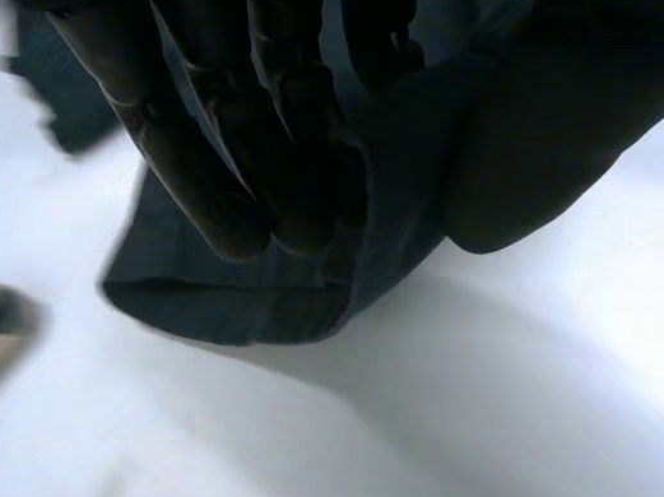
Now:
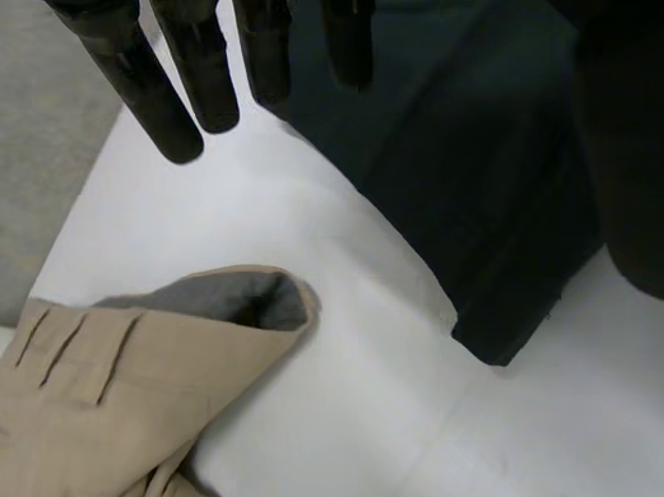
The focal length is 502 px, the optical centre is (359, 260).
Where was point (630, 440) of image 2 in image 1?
[248, 380]
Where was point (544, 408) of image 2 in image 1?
[205, 369]
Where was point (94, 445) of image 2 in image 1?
out of view
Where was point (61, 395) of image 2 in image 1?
out of view
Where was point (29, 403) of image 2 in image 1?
out of view
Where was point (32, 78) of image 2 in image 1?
out of view
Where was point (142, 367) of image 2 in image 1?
out of view
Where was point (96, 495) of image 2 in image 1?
out of view
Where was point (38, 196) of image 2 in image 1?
out of view
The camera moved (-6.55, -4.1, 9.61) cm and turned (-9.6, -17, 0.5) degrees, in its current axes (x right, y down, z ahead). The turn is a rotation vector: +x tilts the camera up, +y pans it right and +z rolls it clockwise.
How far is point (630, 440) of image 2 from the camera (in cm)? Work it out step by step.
Same point in image 1: (248, 380)
Lens distortion: small
With the camera's turn undone = (248, 380) rotated by (9.6, 17, -0.5) degrees = (401, 292)
Disparity in x = 401 - 630 = -229 px
Pixels from centre = 401 - 359 = 42 px
Depth = (focal length * move right - pixels from centre * move ahead) / disparity = (502 * (-6.55) - 42 * 9.61) / (-229) = (-3288.1 - 403.62) / (-229) = -3691.72 / (-229) = 16.1 cm
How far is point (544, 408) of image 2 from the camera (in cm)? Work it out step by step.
Same point in image 1: (205, 369)
Lens distortion: small
With the camera's turn undone = (205, 369) rotated by (9.6, 17, -0.5) degrees = (361, 280)
Disparity in x = 361 - 544 = -183 px
Pixels from centre = 361 - 359 = 2 px
Depth = (focal length * move right - pixels from centre * move ahead) / disparity = (502 * (-6.55) - 2 * 9.61) / (-183) = (-3288.1 - 19.22) / (-183) = -3307.32 / (-183) = 18.1 cm
